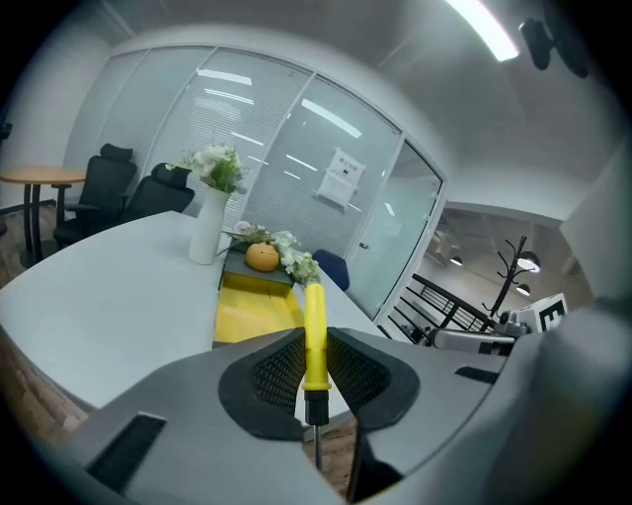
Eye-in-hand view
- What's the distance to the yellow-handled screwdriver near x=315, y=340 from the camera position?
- Approximately 0.11 metres.
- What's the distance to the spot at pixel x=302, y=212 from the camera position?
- Approximately 1.30 metres.
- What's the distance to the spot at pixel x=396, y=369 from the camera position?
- Approximately 0.05 metres.
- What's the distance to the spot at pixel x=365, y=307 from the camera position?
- Approximately 2.13 metres.
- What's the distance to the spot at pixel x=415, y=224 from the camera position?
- Approximately 1.82 metres.
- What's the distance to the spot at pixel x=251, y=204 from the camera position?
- Approximately 1.17 metres.
